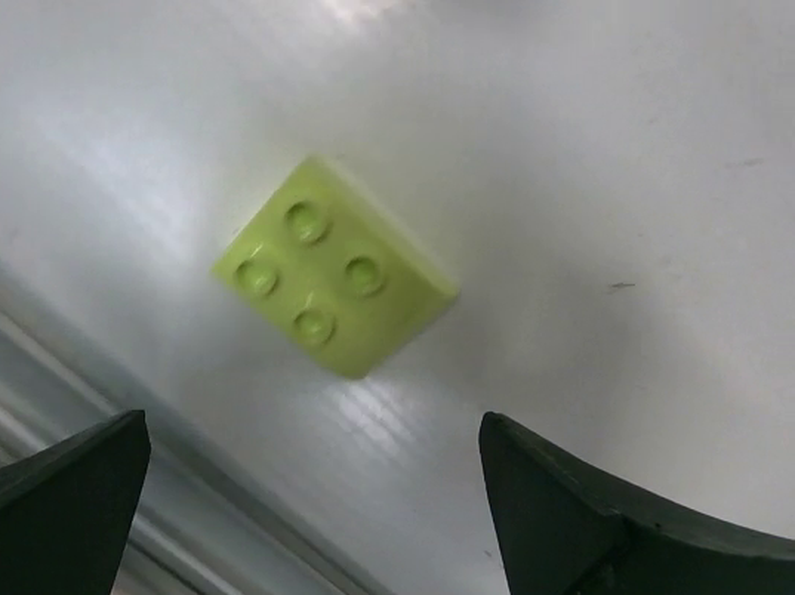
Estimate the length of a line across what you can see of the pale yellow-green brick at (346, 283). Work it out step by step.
Actual size ≈ 4.1 cm
Edges: (260, 209), (410, 339)
Size in pixels = √((410 - 260)² + (339 - 209)²) = 198 px
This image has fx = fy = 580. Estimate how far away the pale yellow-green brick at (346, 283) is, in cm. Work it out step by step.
Distance = focal length · actual size / size in pixels = 580 · 4.1 / 198 = 12.0 cm
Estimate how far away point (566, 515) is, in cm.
9.4
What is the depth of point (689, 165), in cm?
12.5
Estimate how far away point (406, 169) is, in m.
0.129
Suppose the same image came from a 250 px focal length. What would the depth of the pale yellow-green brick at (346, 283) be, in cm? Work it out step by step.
Distance = focal length · actual size / size in pixels = 250 · 4.1 / 198 = 5.2 cm
